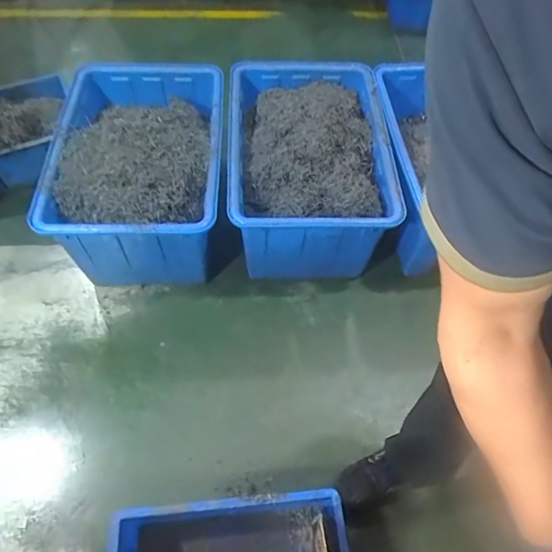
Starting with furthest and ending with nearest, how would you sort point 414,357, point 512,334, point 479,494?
1. point 414,357
2. point 479,494
3. point 512,334

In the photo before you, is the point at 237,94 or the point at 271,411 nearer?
the point at 271,411

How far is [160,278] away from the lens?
1.34 metres

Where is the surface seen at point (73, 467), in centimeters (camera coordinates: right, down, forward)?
(-51.5, 48.7, 115.0)

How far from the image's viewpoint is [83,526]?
1.07 m

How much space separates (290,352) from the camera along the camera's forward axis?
134.3 centimetres

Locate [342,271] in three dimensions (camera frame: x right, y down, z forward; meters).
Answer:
(0.205, -0.014, 1.383)

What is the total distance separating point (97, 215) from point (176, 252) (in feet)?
0.70

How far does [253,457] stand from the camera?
1170mm

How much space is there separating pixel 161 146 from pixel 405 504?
1079 mm

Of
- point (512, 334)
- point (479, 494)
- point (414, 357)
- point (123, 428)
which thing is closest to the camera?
point (512, 334)

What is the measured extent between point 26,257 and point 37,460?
63.1 centimetres

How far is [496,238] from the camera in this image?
0.906 feet

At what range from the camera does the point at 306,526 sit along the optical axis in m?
1.07

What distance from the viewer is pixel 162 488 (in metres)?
1.12

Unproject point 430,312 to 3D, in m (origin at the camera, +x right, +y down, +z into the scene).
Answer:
(0.468, 0.109, 1.372)

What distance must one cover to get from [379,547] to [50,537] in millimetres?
766

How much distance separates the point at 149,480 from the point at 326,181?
0.89 meters

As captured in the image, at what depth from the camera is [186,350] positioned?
1.33 metres

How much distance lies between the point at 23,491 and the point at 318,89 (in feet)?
4.51

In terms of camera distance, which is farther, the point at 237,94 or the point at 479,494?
the point at 237,94

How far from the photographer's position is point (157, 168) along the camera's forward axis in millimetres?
1171

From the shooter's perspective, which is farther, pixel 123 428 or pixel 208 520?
pixel 123 428
